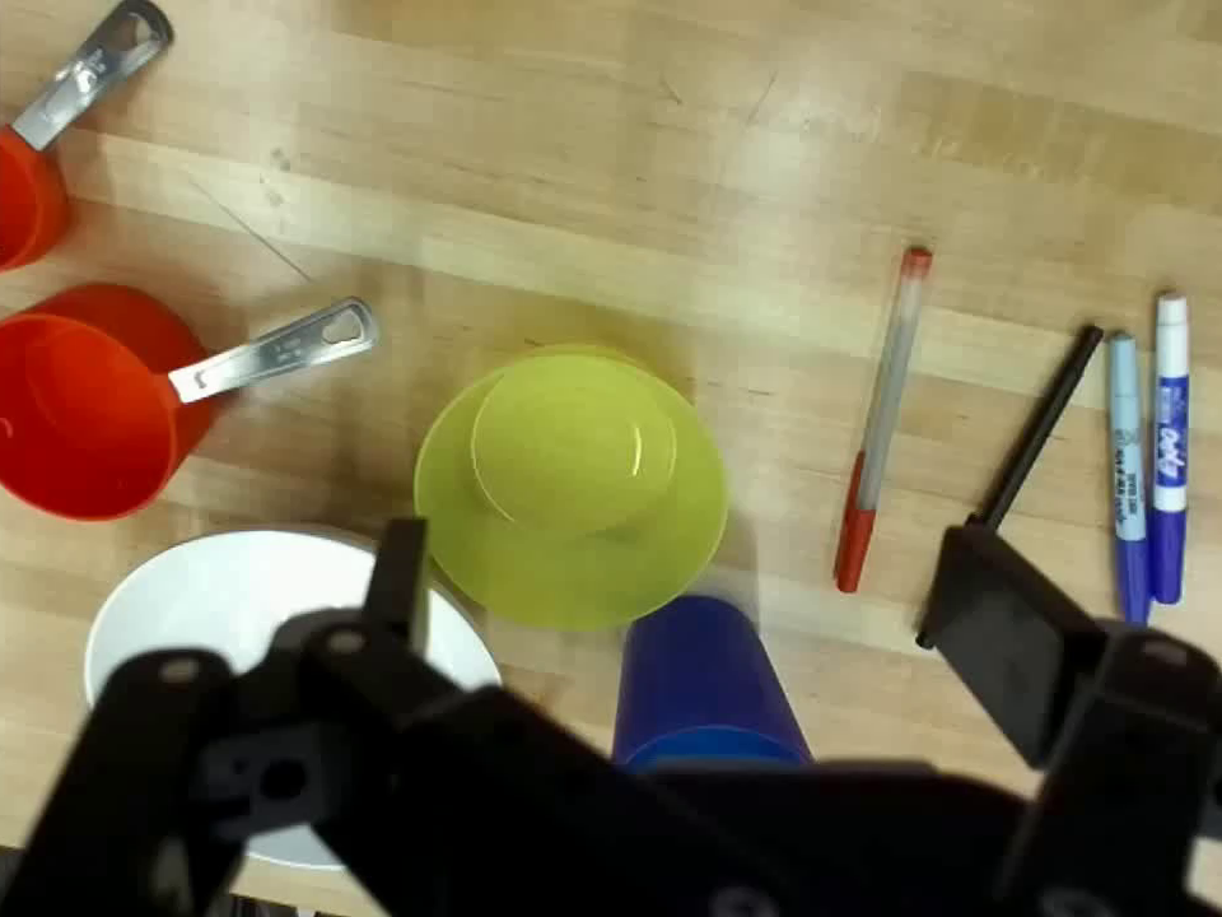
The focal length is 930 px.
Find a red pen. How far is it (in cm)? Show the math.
Pixel: (887, 408)
Edges: (842, 592), (920, 246)
Apparent size = √((920 - 842)² + (592 - 246)²) = 355 px
Physical size ≈ 15.3 cm
Distance = focal length × physical size / apparent size = 930 × 15.3 / 355 = 40.1 cm
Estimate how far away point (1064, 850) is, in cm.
7.5
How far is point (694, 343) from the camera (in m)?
0.38
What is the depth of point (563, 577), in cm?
40.0
